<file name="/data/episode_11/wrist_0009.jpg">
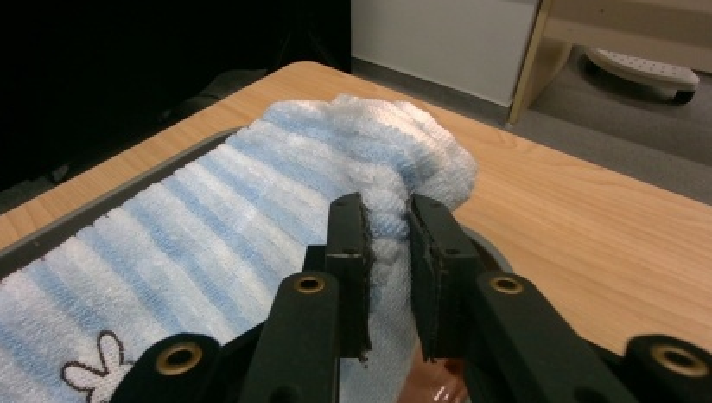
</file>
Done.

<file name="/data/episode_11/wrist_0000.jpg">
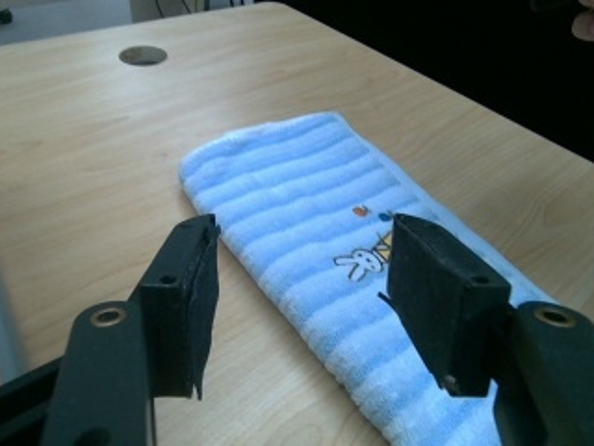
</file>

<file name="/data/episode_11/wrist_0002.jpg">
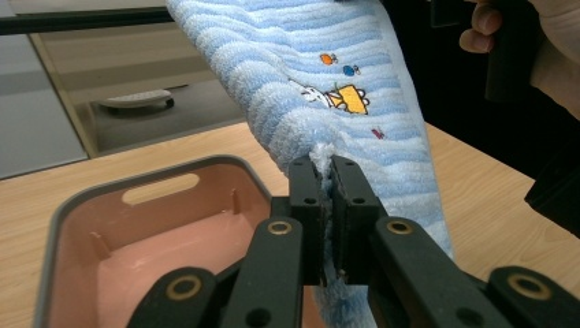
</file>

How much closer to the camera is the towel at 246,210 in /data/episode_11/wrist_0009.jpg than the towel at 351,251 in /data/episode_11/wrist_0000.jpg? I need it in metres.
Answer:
0.095 metres.
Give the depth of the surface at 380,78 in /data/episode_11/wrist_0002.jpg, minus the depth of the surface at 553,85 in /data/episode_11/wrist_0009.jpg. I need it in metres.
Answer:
-1.330 metres.
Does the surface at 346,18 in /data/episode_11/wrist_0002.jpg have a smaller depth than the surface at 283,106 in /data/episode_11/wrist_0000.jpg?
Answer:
Yes.
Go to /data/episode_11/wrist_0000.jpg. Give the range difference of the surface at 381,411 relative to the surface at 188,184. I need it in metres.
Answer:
-0.084 metres.
